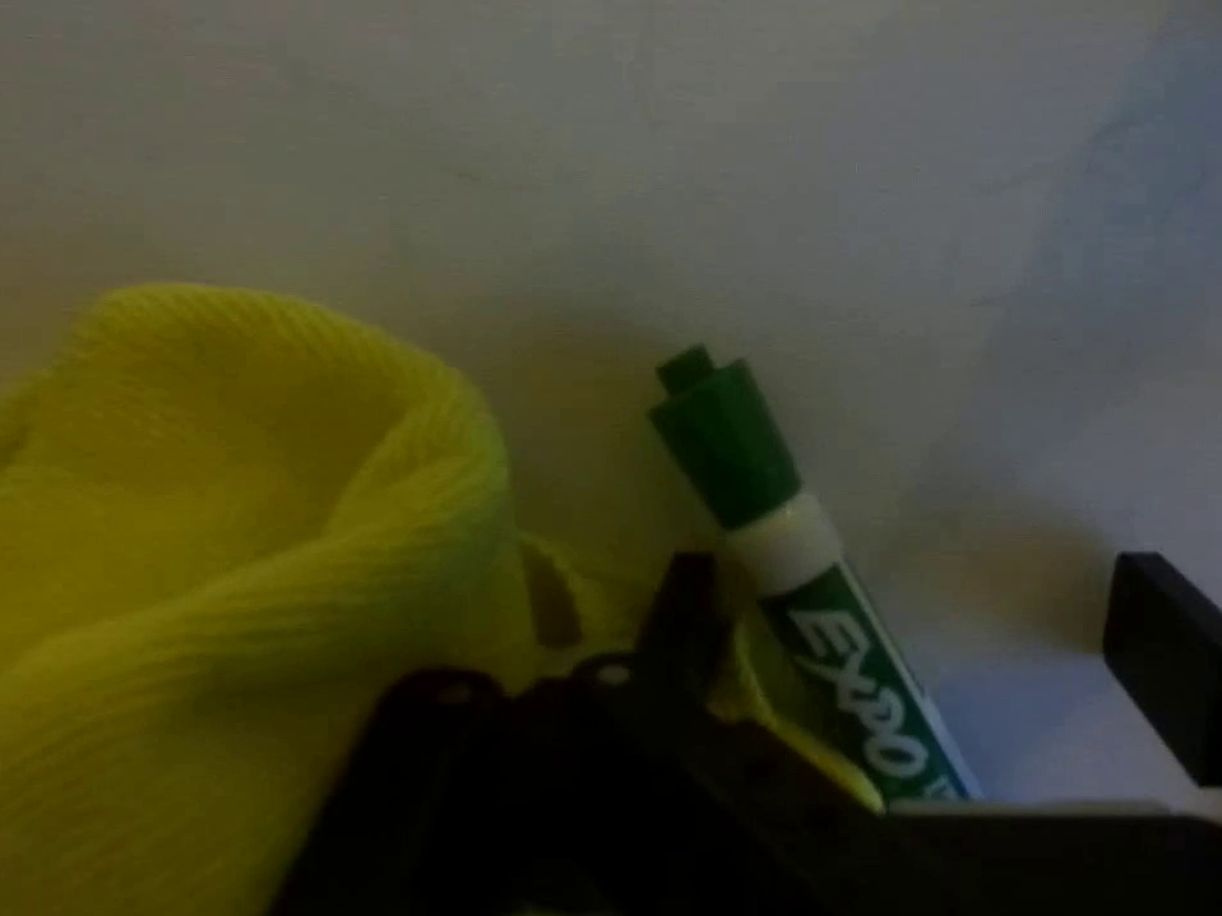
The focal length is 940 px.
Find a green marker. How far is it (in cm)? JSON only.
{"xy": [857, 664], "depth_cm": 14.7}
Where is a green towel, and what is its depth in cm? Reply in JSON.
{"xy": [214, 550], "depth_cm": 12.4}
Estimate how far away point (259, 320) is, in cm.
12.7
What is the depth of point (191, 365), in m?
0.127
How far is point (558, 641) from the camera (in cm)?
15.5
